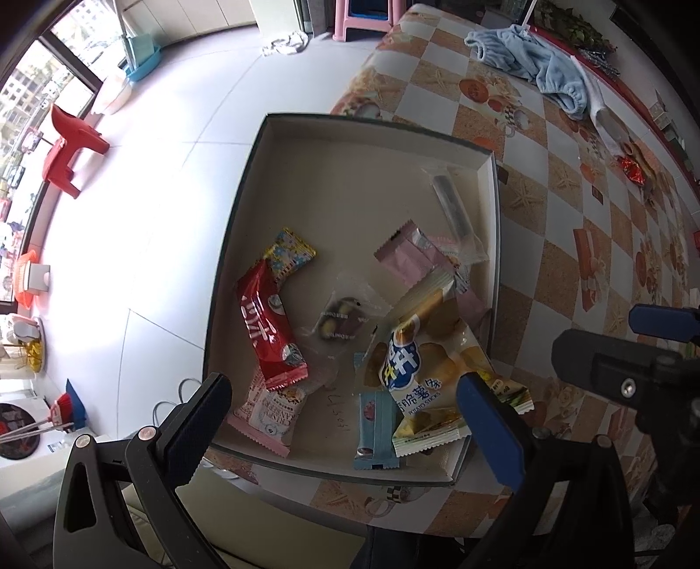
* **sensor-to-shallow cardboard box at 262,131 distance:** 19.2 cm.
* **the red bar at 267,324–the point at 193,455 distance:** 11.9 cm.
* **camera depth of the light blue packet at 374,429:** 18.6 cm.
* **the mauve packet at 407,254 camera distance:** 18.1 cm.
